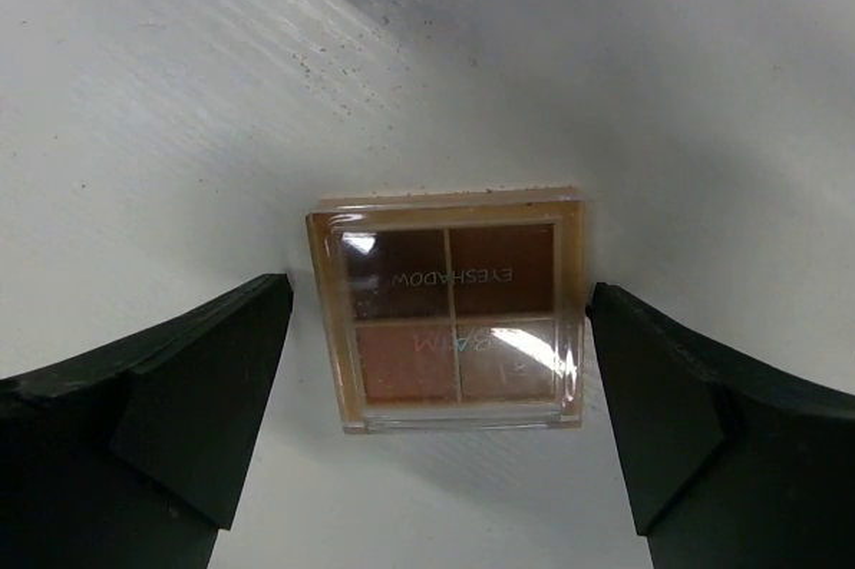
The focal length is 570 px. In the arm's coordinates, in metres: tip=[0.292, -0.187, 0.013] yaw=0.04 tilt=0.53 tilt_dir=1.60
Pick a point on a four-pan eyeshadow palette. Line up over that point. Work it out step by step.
Four-pan eyeshadow palette: pixel (454, 293)
Going straight down, the gripper lands at: (436, 293)
Error right in the picture: about 0.004 m
Error up in the picture: about 0.001 m
Picture right, in the arm's axes = (cos(yaw), sin(yaw)) = (cos(0.04), sin(0.04)) = (0.999, 0.040)
Picture up, in the arm's axes = (-sin(yaw), cos(yaw)) = (-0.040, 0.999)
Move = error right * picture right + error up * picture up = 0.004 * (0.999, 0.040) + 0.001 * (-0.040, 0.999) = (0.004, 0.001) m
New position = tip + move = (0.292, -0.187) + (0.004, 0.001) = (0.296, -0.186) m
Length of the move = sqrt(0.004^2 + 0.001^2) = 0.004 m
Lined up to begin with (within 0.02 m)? 0.004 < 0.02, so yes
